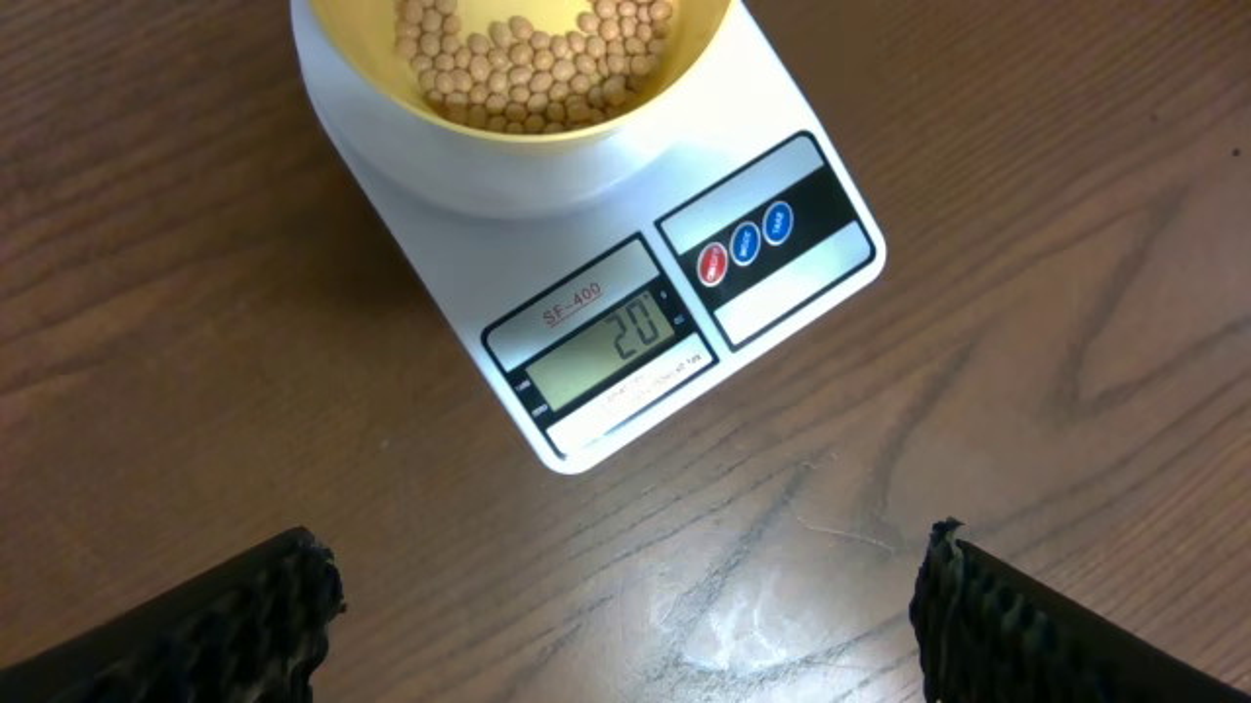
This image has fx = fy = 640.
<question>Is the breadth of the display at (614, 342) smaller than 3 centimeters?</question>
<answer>yes</answer>
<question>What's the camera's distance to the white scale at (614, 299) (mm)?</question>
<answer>The z-distance from the camera to the white scale at (614, 299) is 225 millimeters.</answer>
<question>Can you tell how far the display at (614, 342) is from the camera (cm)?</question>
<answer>Relative to the camera, the display at (614, 342) sits at a depth of 22.6 centimeters.</answer>
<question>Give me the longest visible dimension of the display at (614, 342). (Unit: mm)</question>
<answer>The longest measurement of the display at (614, 342) is around 51 millimeters.</answer>
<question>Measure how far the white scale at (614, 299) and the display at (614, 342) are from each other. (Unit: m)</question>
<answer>The real-world distance between the white scale at (614, 299) and the display at (614, 342) is approximately 0.015 meters.</answer>
